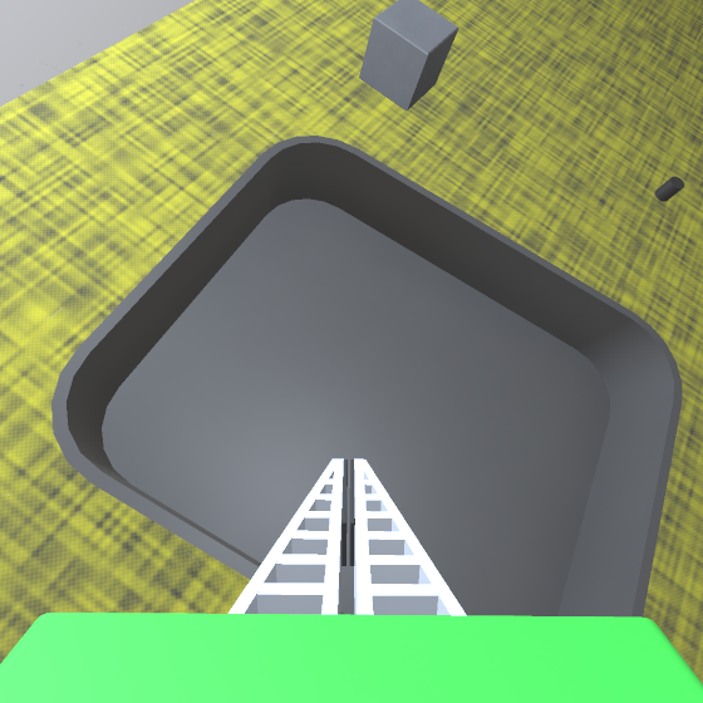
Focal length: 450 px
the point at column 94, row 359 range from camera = 0.21 m.
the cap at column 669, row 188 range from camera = 0.41 m.
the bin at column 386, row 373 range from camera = 0.29 m.
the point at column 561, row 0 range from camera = 0.52 m.
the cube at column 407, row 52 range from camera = 0.35 m.
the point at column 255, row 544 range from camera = 0.24 m.
